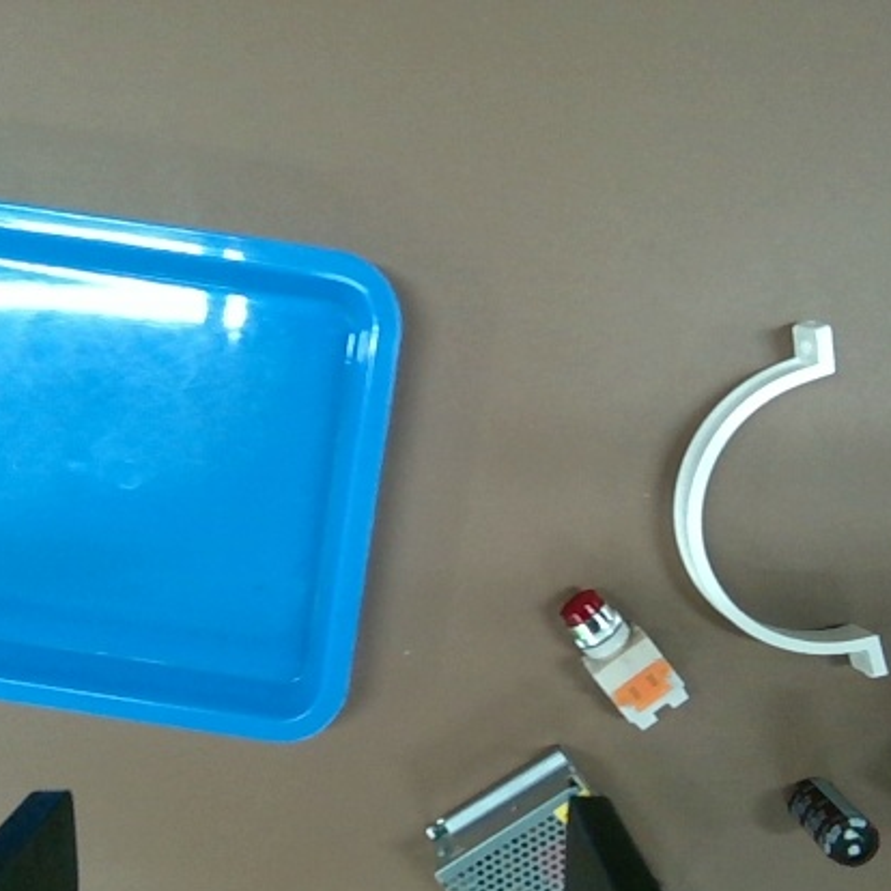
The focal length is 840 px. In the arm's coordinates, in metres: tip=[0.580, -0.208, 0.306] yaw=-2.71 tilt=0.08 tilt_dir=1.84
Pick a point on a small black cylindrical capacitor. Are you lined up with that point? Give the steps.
Small black cylindrical capacitor: at (827, 816)
Where the gripper would land: (360, 555)
Gap right in the image ≈ 0.259 m
Gap up in the image ≈ -0.153 m
Image right, in the arm's axes = (cos(yaw), sin(yaw)) = (cos(-2.71), sin(-2.71)) = (-0.908, -0.418)
Image up, in the arm's axes = (-sin(yaw), cos(yaw)) = (0.418, -0.908)
Move = gap right × image right + gap up × image up = 0.259 × (-0.908, -0.418) + (-0.153) × (0.418, -0.908) = (-0.299, 0.031) m
New position = tip + move = (0.580, -0.208) + (-0.299, 0.031) = (0.281, -0.177) m
Length of the move = √((-0.299)² + 0.031²) = 0.301 m
Lined up (within 0.02 m)? 0.301 ≥ 0.02, so no
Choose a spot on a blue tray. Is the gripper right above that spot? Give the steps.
Blue tray: at (72, 450)
Where the gripper would land: (360, 555)
Gap right in the image ≈ -0.160 m
Gap up in the image ≈ 0.056 m
Image right, in the arm's axes = (cos(yaw), sin(yaw)) = (cos(-2.71), sin(-2.71)) = (-0.908, -0.418)
Image up, in the arm's axes = (-sin(yaw), cos(yaw)) = (0.418, -0.908)
Move = gap right × image right + gap up × image up = -0.160 × (-0.908, -0.418) + 0.056 × (0.418, -0.908) = (0.169, 0.016) m
New position = tip + move = (0.580, -0.208) + (0.169, 0.016) = (0.749, -0.192) m
Length of the move = √(0.169² + 0.016²) = 0.170 m
Lined up (within 0.02 m)? 0.170 ≥ 0.02, so no
